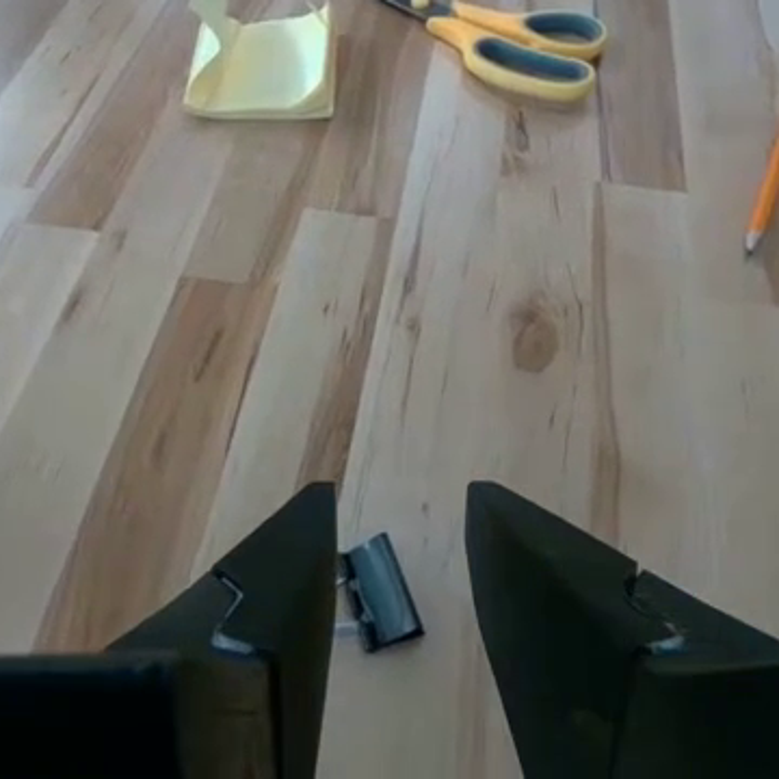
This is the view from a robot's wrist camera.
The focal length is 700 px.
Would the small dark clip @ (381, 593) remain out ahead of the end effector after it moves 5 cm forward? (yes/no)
yes
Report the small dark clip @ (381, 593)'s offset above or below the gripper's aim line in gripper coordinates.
down by 8.6 cm
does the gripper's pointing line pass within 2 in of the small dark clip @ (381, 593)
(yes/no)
no
